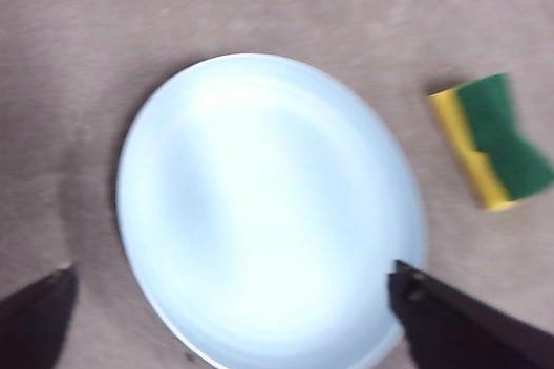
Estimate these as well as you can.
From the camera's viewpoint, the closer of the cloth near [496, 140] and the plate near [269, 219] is the plate.
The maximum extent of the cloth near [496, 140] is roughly 0.098 meters.
